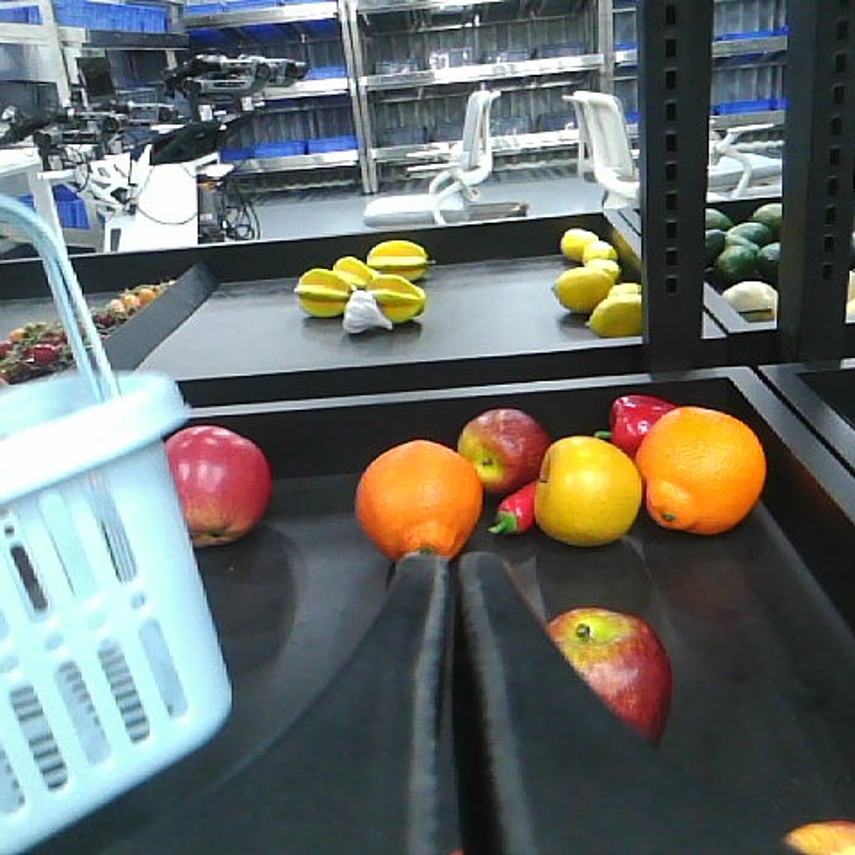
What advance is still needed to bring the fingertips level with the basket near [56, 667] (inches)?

7.0 inches

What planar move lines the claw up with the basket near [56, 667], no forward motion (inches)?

5.9 inches left; 5.7 inches down

